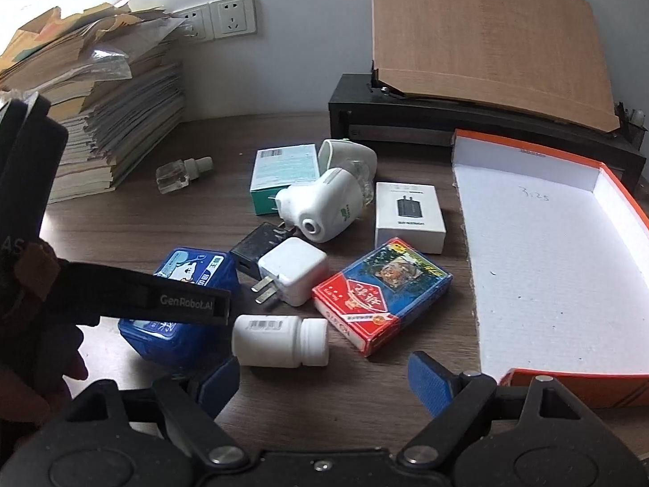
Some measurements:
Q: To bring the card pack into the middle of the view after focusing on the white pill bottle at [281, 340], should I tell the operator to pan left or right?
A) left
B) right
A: B
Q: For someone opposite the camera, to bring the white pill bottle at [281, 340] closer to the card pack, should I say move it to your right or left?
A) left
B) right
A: A
